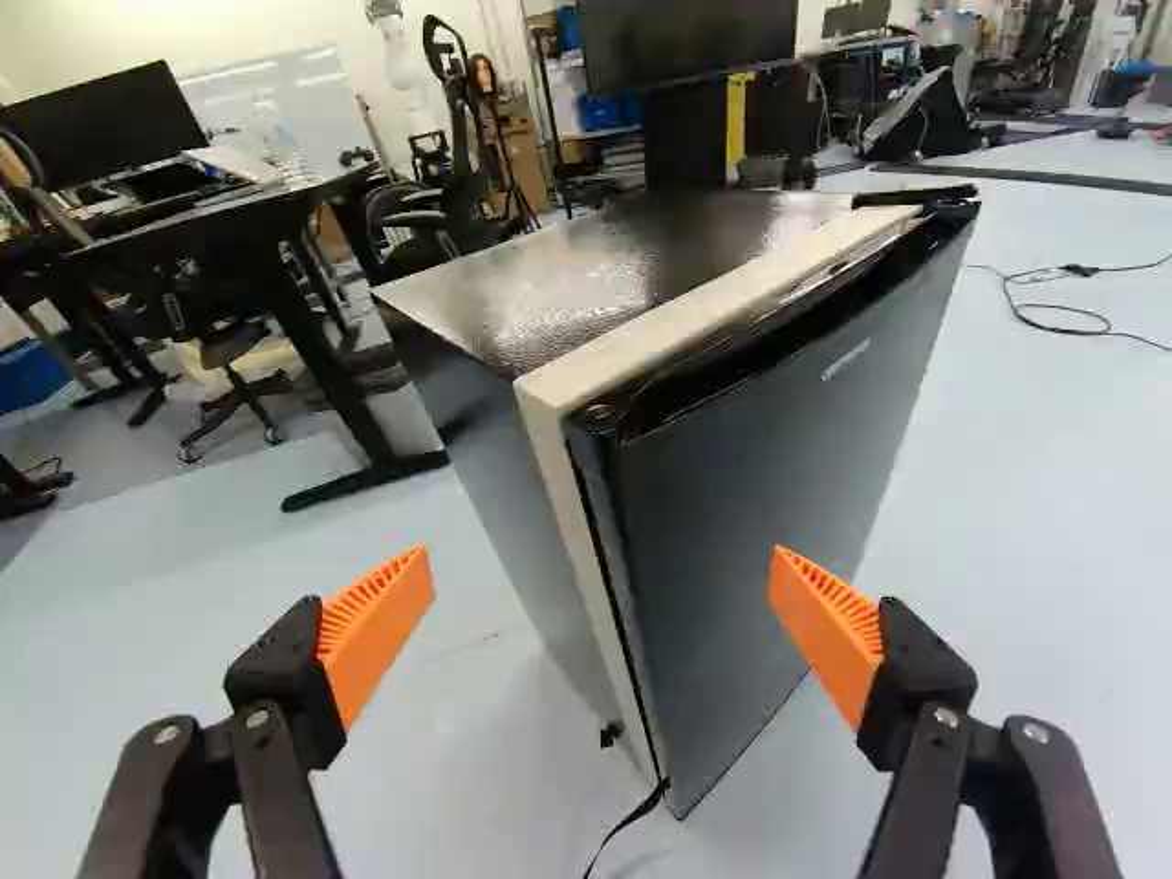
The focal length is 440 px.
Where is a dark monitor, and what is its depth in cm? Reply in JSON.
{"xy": [641, 44], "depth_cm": 325.6}
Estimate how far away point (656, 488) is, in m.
0.259
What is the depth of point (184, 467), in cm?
185.1
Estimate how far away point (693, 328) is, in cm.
27.8
